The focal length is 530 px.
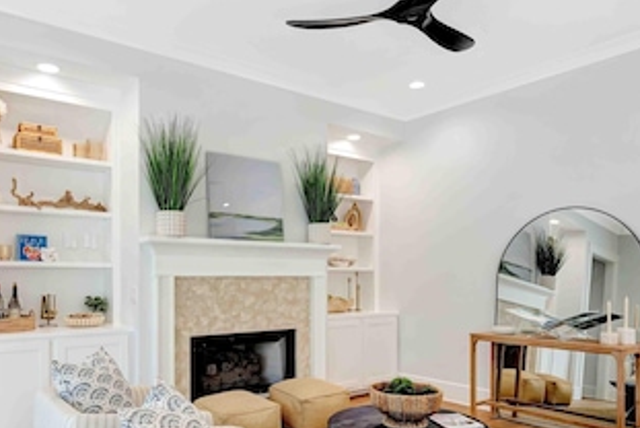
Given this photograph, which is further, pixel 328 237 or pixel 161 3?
pixel 328 237

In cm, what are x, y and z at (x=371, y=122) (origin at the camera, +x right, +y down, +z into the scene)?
(49, -85, 558)

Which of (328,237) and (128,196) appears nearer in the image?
(128,196)

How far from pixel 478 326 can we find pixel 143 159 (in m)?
3.26

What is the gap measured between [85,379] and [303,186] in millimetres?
3008

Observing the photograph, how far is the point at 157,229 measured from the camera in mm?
3932

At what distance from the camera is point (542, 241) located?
181 inches

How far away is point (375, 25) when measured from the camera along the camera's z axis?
3907 millimetres

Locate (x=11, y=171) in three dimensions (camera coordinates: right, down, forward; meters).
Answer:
(-2.27, -0.28, 3.88)

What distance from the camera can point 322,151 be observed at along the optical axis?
513 cm

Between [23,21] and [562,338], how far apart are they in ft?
14.6

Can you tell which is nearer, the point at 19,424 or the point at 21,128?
the point at 19,424

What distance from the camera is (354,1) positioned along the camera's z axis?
3.57 m

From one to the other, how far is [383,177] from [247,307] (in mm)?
2372

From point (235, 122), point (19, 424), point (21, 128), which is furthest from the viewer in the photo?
point (235, 122)

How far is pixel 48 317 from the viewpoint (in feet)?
12.3

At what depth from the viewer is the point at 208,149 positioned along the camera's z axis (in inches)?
174

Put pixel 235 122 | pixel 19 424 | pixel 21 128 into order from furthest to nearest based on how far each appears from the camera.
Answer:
1. pixel 235 122
2. pixel 21 128
3. pixel 19 424

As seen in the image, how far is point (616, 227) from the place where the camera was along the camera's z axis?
13.8 ft

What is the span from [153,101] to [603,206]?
3.54 m

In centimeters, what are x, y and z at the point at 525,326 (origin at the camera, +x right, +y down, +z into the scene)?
(174, 99, 454)

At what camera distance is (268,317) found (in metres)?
4.48

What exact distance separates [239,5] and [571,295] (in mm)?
3294
